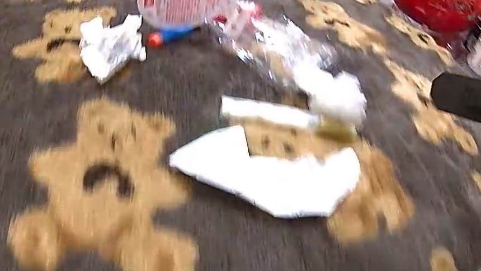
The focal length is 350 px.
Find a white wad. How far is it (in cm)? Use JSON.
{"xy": [335, 93], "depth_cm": 22.6}
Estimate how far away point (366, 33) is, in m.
0.372
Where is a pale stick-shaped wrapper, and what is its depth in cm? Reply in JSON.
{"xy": [271, 112], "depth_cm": 23.4}
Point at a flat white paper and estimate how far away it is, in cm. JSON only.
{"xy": [271, 174], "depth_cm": 19.1}
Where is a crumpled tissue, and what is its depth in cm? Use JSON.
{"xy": [110, 46], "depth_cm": 21.6}
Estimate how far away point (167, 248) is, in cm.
17.0
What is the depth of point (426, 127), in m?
0.275
